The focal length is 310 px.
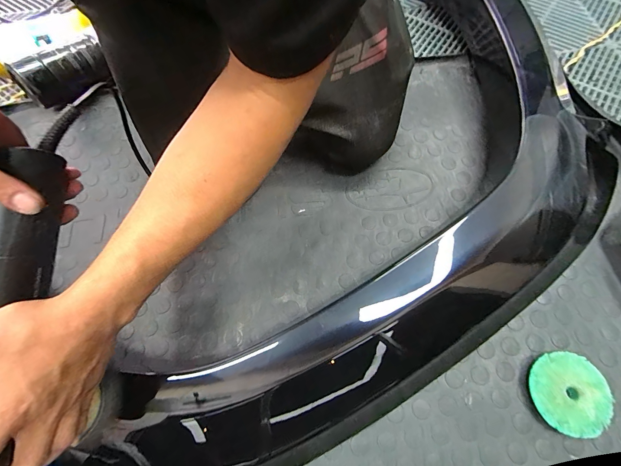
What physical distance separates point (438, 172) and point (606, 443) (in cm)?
42.7

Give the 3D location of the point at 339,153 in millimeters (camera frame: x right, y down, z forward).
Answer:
(47, -129, 502)

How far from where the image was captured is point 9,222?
0.26 m

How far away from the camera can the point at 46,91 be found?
54.2 cm

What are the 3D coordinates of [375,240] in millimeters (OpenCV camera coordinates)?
(104, 12, 492)

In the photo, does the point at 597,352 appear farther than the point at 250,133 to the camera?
Yes

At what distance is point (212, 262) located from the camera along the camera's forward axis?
495 mm

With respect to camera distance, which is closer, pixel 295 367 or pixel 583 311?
pixel 583 311

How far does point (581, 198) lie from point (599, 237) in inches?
2.86

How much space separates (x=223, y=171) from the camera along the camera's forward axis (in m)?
0.23

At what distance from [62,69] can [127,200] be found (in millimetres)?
251

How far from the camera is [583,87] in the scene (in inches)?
23.51

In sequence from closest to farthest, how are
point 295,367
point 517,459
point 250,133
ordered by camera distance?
point 250,133
point 517,459
point 295,367

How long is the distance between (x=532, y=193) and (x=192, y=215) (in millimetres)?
567

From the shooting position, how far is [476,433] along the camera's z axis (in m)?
0.39

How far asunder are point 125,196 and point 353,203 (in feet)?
1.35

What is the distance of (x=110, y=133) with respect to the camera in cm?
59.5

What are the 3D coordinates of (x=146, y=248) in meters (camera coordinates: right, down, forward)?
(-0.128, 0.012, 0.242)

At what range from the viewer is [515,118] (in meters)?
0.54

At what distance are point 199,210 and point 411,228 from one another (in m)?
0.35

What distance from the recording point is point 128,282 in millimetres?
244

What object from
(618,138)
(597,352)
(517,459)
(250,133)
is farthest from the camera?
(618,138)

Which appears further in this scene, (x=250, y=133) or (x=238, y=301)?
(x=238, y=301)
